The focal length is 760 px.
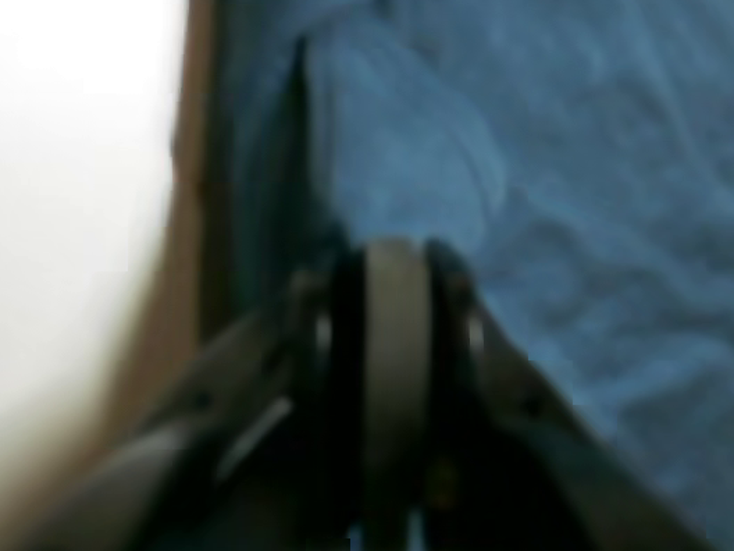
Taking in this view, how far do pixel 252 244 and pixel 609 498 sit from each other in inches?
3.47

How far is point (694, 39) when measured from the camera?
227 millimetres

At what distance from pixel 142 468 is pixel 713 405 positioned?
20.7 centimetres

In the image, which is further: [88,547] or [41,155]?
[41,155]

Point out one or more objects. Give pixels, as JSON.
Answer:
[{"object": "t-shirt", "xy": [712, 176]}]

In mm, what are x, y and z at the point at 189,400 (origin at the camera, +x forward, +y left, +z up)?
(86, 20, -14)

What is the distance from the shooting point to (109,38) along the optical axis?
0.138 meters

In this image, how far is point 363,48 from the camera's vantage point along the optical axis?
15.8cm

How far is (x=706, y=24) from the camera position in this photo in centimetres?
23.1

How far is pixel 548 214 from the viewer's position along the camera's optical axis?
7.54 inches

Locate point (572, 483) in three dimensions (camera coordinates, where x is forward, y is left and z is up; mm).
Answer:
(73, -20, -20)

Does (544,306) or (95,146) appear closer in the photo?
(95,146)

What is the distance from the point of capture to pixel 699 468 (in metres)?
0.230

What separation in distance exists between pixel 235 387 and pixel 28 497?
0.061 meters

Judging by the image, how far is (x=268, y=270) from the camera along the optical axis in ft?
0.464

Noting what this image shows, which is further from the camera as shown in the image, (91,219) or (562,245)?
(562,245)

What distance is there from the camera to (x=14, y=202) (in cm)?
12.7

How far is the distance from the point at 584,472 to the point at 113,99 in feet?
0.345
